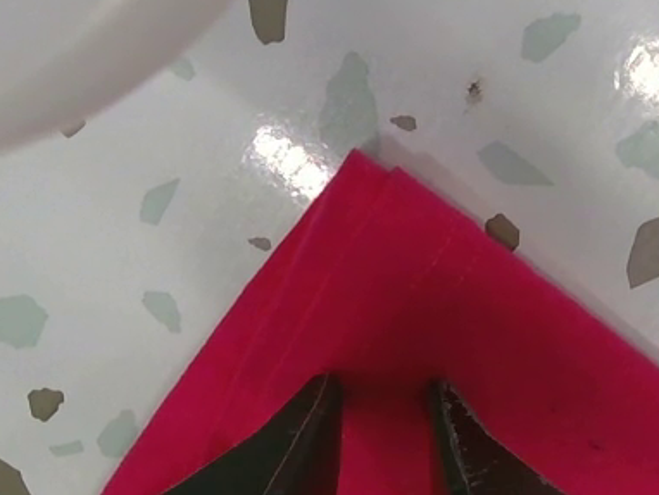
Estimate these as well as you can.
The spot at pixel (311, 28) lies at a distance from the pink cloth @ (547, 378) of about 86 millimetres.
Measured from the camera, the pink cloth @ (547, 378) is 137 millimetres away.
The camera sees the spot at pixel (62, 385) at a depth of 181 millimetres.
From the camera's viewpoint, the closer of the spot at pixel (306, 438) and the spot at pixel (606, 218) is the spot at pixel (306, 438).
